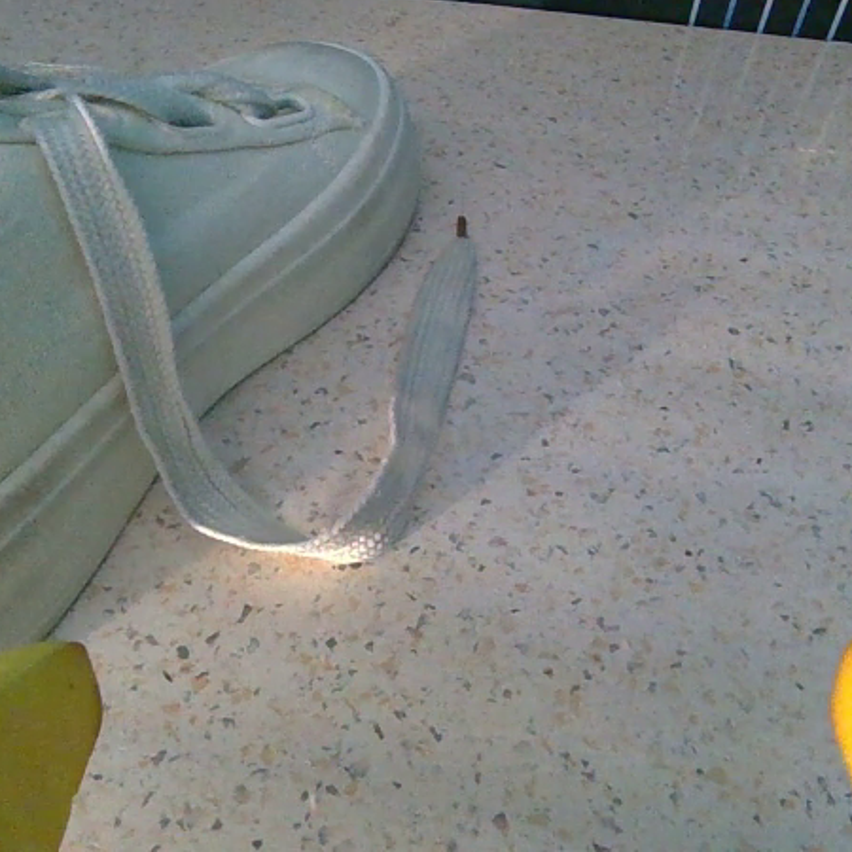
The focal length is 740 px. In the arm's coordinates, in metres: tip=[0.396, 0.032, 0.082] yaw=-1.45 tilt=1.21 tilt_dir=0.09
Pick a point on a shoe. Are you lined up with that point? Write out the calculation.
Shoe: pixel (80, 247)
Where the gripper would land, going straight down: (440, 825)
Gap right in the picture ≈ -0.076 m
Gap up in the picture ≈ 0.088 m
Picture right, in the arm's axes = (cos(yaw), sin(yaw)) = (cos(-1.45), sin(-1.45)) = (0.121, -0.993)
Picture up, in the arm's axes = (-sin(yaw), cos(yaw)) = (0.993, 0.121)
Move = gap right · picture right + gap up · picture up = -0.076 · (0.121, -0.993) + 0.088 · (0.993, 0.121) = (0.078, 0.086) m
Target = tip + move = (0.396, 0.032) + (0.078, 0.086) = (0.474, 0.118) m
Distance to move = √(0.078² + 0.086²) = 0.116 m
Lined up (within 0.02 m)? 0.116 ≥ 0.02, so no
